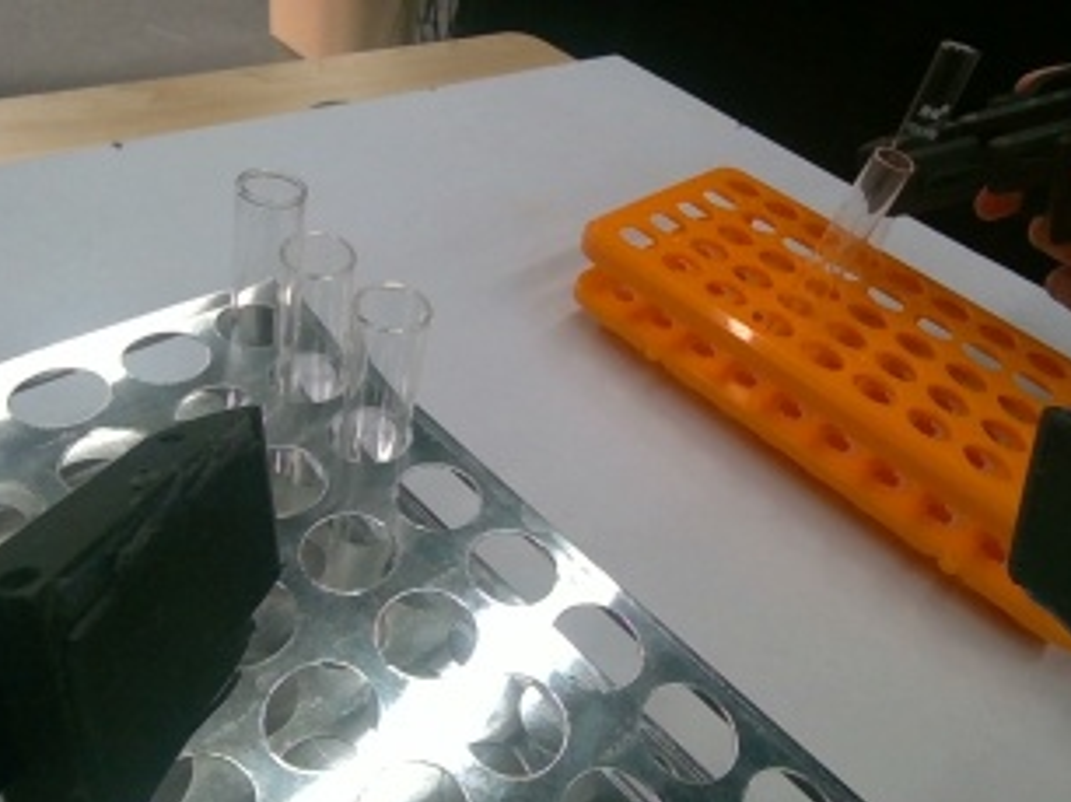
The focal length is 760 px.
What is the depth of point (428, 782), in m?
0.122
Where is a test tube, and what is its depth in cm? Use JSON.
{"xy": [267, 190], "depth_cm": 17.2}
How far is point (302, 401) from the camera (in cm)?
17.5
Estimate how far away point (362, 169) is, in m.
0.399
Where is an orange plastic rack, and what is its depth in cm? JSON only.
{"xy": [869, 372], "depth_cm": 28.1}
